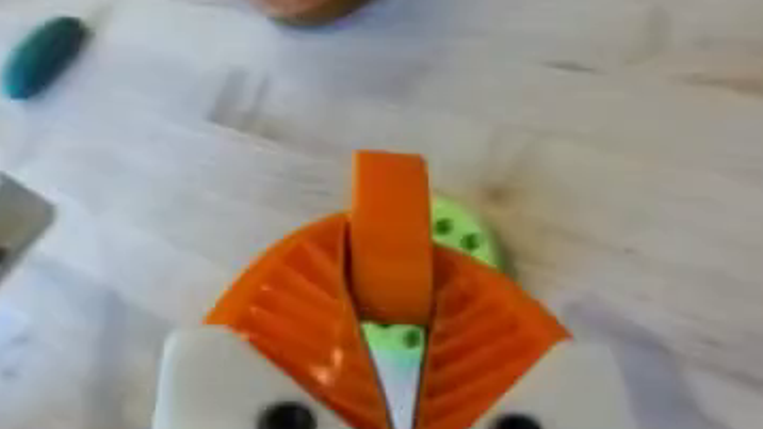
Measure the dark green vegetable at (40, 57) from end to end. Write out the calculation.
True span: about 8.9 cm
Opposite edges: (4, 94), (78, 20)
Span in pixels = sqrt((78 - 4)^2 + (94 - 20)^2) = 105 px
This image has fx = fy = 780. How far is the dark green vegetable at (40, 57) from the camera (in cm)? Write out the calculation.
Distance from the camera = focal length * true span / span in pixels = 780 * 8.9 / 105 = 66.1 cm
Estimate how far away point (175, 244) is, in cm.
51.8
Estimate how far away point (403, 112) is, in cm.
47.1
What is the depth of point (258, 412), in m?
0.143
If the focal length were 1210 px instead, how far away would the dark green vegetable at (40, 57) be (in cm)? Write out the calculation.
Distance from the camera = focal length * true span / span in pixels = 1210 * 8.9 / 105 = 102.6 cm
